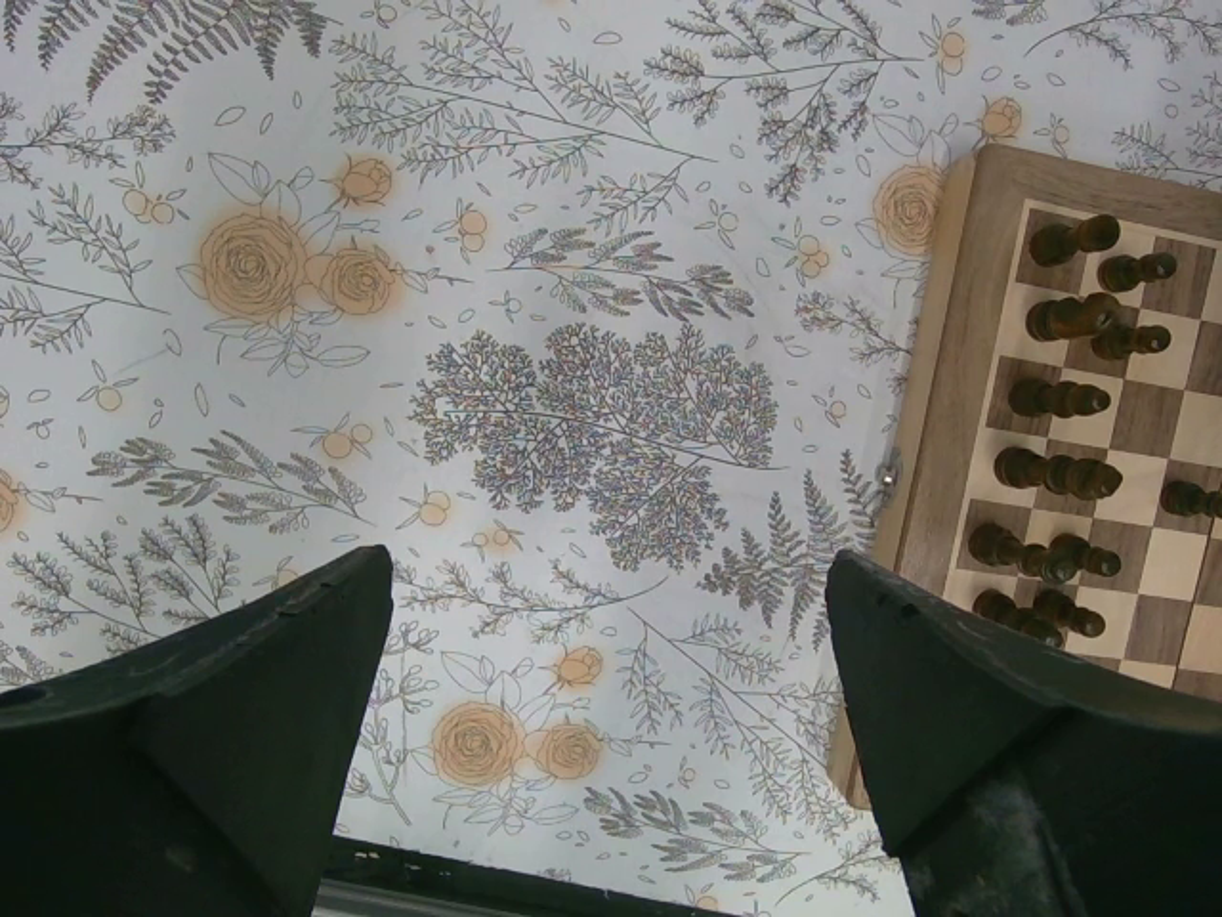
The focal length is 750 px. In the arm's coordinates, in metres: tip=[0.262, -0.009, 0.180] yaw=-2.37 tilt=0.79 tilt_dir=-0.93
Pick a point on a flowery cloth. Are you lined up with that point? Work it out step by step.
Flowery cloth: at (527, 295)
Spot straight below the gripper: (555, 477)
Offset right in the image ≈ -0.012 m
Offset up in the image ≈ 0.076 m
Image right, in the arm's axes = (cos(yaw), sin(yaw)) = (cos(-2.37), sin(-2.37)) = (-0.717, -0.697)
Image up, in the arm's axes = (-sin(yaw), cos(yaw)) = (0.697, -0.717)
Move = offset right × image right + offset up × image up = -0.012 × (-0.717, -0.697) + 0.076 × (0.697, -0.717) = (0.062, -0.046) m
Goal = tip + move = (0.262, -0.009) + (0.062, -0.046) = (0.324, -0.055) m
Length of the move = √(0.062² + (-0.046)²) = 0.077 m
Lined up (within 0.02 m)? 0.077 ≥ 0.02, so no
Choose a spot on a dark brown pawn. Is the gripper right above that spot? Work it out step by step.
Dark brown pawn: at (1033, 396)
Spot straight below the gripper: (555, 477)
Offset right in the image ≈ 0.197 m
Offset up in the image ≈ 0.036 m
Image right, in the arm's axes = (cos(yaw), sin(yaw)) = (cos(-2.37), sin(-2.37)) = (-0.717, -0.697)
Image up, in the arm's axes = (-sin(yaw), cos(yaw)) = (0.697, -0.717)
Move = offset right × image right + offset up × image up = 0.197 × (-0.717, -0.697) + 0.036 × (0.697, -0.717) = (-0.116, -0.163) m
Goal = tip + move = (0.262, -0.009) + (-0.116, -0.163) = (0.146, -0.172) m
Length of the move = √((-0.116)² + (-0.163)²) = 0.200 m
Lined up (within 0.02 m)? 0.200 ≥ 0.02, so no
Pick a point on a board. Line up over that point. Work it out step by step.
Board: at (1159, 428)
Spot straight below the gripper: (555, 477)
Offset right in the image ≈ 0.263 m
Offset up in the image ≈ 0.022 m
Image right, in the arm's axes = (cos(yaw), sin(yaw)) = (cos(-2.37), sin(-2.37)) = (-0.717, -0.697)
Image up, in the arm's axes = (-sin(yaw), cos(yaw)) = (0.697, -0.717)
Move = offset right × image right + offset up × image up = 0.263 × (-0.717, -0.697) + 0.022 × (0.697, -0.717) = (-0.173, -0.199) m
Goal = tip + move = (0.262, -0.009) + (-0.173, -0.199) = (0.089, -0.208) m
Length of the move = √((-0.173)² + (-0.199)²) = 0.264 m
Lined up already (within 0.02 m)? 0.264 ≥ 0.02, so no
